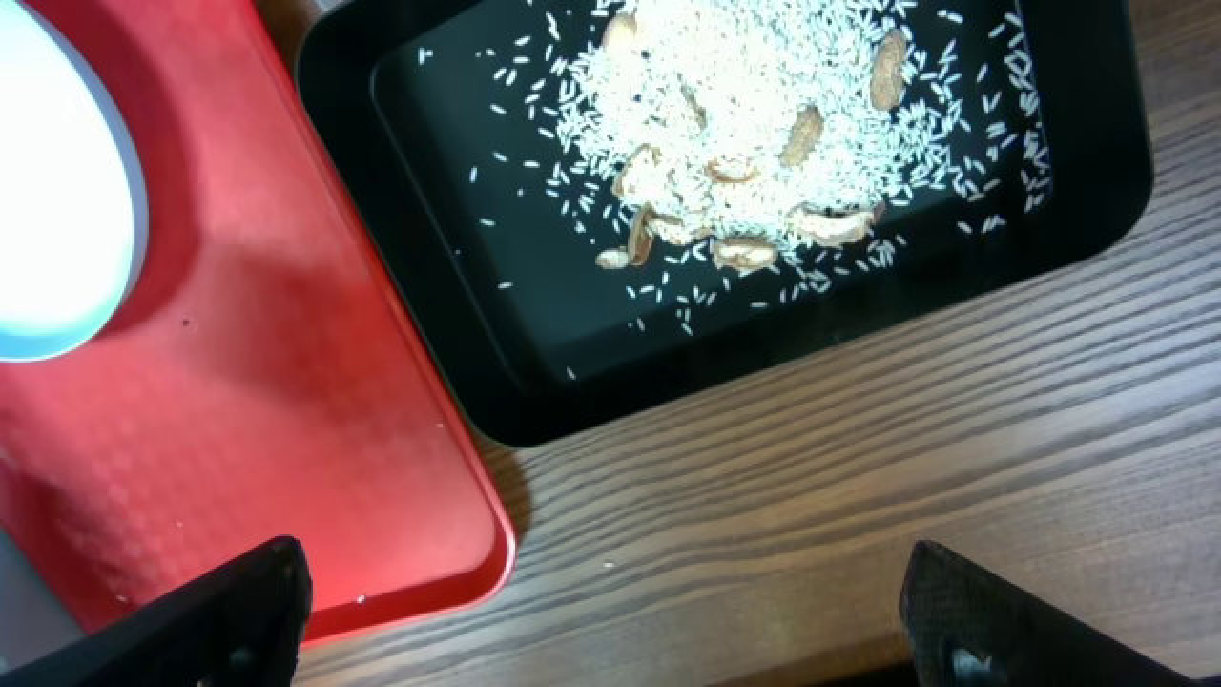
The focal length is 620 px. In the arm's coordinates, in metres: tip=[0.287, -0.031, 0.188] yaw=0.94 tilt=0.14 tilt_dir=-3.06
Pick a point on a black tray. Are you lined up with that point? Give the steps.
Black tray: at (409, 126)
Going straight down, the gripper lands at: (647, 282)
Error right in the picture ≈ -0.105 m
Error up in the picture ≈ 0.067 m
Picture right, in the arm's axes = (cos(yaw), sin(yaw)) = (cos(0.94), sin(0.94)) = (0.590, 0.808)
Picture up, in the arm's axes = (-sin(yaw), cos(yaw)) = (-0.808, 0.590)
Move = error right × picture right + error up × picture up = -0.105 × (0.590, 0.808) + 0.067 × (-0.808, 0.590) = (-0.116, -0.045) m
Target = tip + move = (0.287, -0.031) + (-0.116, -0.045) = (0.171, -0.076) m
Distance to move = √((-0.116)² + (-0.045)²) = 0.124 m
Lined up (within 0.02 m)? 0.124 ≥ 0.02, so no
